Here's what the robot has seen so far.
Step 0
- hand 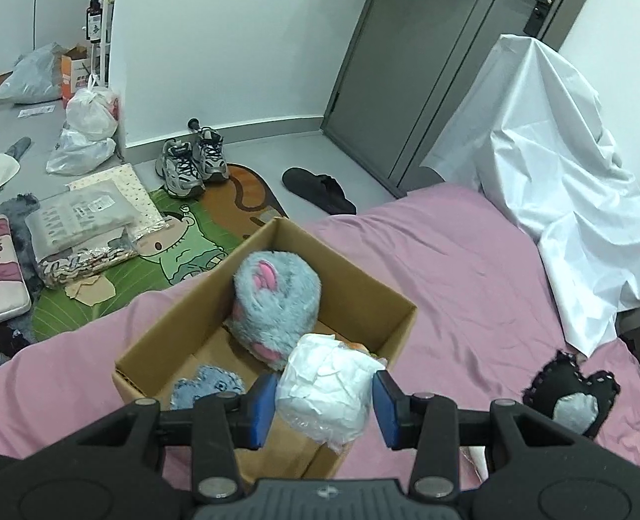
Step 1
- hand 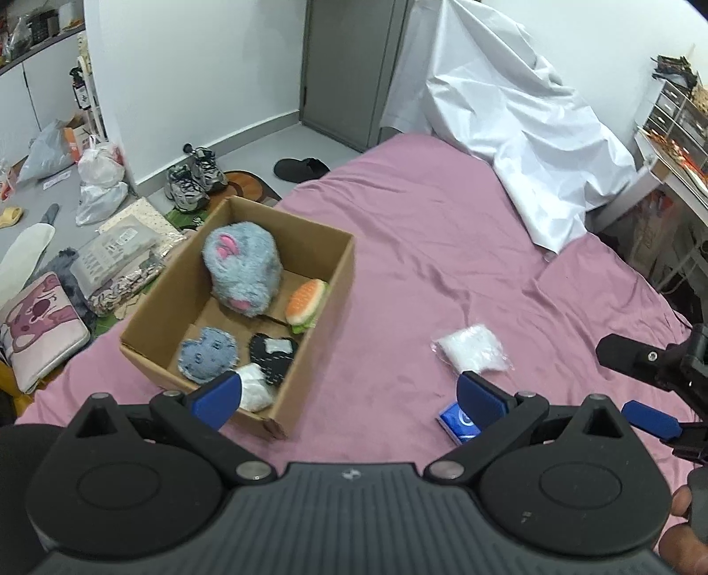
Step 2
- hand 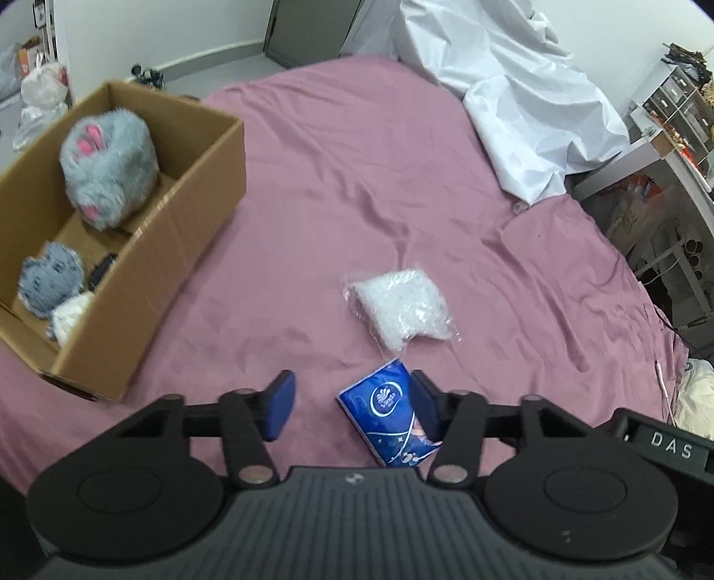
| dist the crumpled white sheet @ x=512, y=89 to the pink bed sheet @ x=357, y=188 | 47 centimetres |
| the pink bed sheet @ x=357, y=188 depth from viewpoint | 30 centimetres |
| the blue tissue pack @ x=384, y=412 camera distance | 20 centimetres |
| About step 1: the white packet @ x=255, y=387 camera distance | 28 centimetres |
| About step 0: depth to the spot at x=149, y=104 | 106 centimetres |
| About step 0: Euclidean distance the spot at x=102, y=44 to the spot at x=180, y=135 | 48 centimetres |
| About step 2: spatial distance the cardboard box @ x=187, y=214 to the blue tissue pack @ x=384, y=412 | 17 centimetres |
